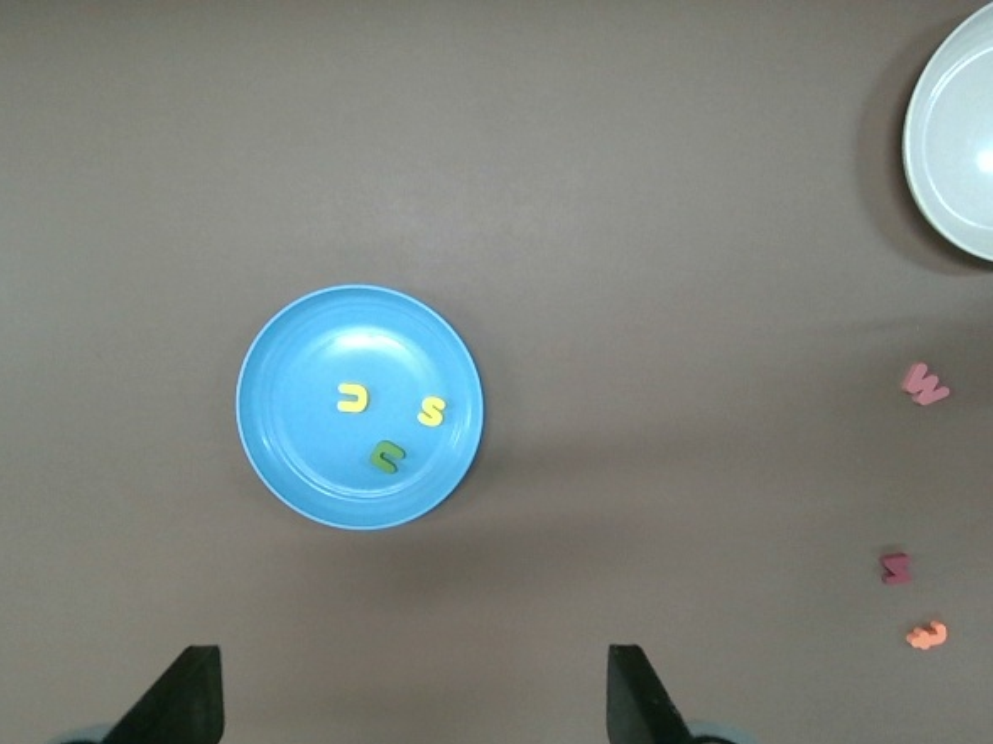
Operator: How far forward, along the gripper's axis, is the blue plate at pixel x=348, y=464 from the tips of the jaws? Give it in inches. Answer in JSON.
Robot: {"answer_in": 15.0}
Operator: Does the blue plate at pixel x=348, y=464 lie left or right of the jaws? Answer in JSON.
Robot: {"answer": "left"}
